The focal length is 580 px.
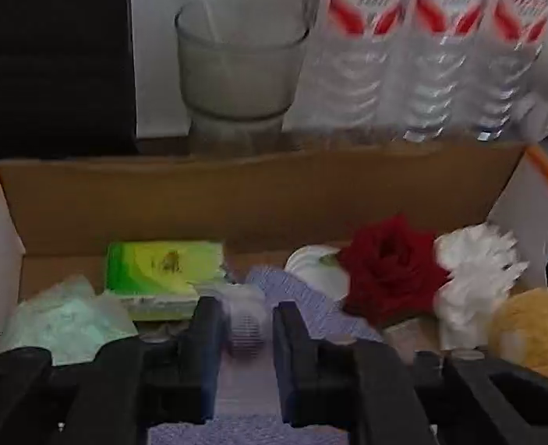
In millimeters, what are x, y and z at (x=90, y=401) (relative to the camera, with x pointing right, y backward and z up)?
(-26, -79, -26)

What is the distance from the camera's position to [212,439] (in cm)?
22.3

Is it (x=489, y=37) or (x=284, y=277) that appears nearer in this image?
(x=284, y=277)

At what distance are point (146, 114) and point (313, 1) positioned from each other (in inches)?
6.10

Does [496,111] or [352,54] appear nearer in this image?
[352,54]

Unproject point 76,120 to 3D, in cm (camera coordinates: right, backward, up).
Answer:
(-10.5, -29.3, 5.3)

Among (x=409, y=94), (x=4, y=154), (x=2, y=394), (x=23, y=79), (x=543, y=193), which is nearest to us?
(x=2, y=394)

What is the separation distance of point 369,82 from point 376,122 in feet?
0.14

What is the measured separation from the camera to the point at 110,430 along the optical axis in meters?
0.07

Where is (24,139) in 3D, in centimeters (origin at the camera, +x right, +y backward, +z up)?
(-13.6, -29.6, 4.4)

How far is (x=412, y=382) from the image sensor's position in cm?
9.0

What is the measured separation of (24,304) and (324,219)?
7.27 inches

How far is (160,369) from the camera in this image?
0.10 metres

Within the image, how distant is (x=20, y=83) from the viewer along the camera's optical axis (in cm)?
27.2

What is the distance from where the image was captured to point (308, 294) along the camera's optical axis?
303 mm

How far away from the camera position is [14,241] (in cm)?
30.5

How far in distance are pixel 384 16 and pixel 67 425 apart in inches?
13.29

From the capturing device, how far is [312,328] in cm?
29.2

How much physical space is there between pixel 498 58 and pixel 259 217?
0.713 ft

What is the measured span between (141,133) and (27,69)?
169 millimetres

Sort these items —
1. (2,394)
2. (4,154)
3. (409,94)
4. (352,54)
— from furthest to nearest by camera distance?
(409,94)
(352,54)
(4,154)
(2,394)

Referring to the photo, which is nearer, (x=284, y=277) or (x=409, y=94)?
(x=284, y=277)

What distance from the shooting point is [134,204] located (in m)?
0.32
